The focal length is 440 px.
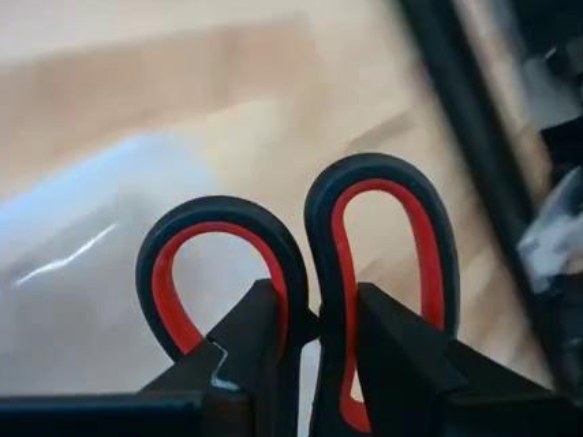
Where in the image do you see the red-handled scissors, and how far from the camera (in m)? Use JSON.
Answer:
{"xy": [381, 249], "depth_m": 0.292}

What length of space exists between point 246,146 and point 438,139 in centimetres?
19.7

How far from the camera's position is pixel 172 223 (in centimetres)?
10.3

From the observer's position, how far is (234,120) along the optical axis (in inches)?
9.26

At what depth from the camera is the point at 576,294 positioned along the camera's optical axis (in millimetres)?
379

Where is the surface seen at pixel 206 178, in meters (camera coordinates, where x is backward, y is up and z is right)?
(-0.217, 0.020, -0.042)

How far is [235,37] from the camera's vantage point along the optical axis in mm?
247

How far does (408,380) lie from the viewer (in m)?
0.070

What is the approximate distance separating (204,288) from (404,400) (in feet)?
0.474

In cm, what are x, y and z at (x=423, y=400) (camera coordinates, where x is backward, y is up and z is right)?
(-6.5, -2.7, 2.0)

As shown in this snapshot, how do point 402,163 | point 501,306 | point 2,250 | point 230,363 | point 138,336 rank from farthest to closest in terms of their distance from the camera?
point 501,306
point 138,336
point 2,250
point 402,163
point 230,363

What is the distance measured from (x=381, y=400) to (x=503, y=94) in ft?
1.424

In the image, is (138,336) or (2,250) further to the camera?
(138,336)

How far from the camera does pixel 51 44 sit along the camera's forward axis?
0.595 feet

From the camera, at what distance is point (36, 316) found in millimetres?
158

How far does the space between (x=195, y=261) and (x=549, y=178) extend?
1.394ft

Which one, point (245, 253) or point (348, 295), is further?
point (245, 253)

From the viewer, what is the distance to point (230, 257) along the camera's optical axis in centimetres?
21.7
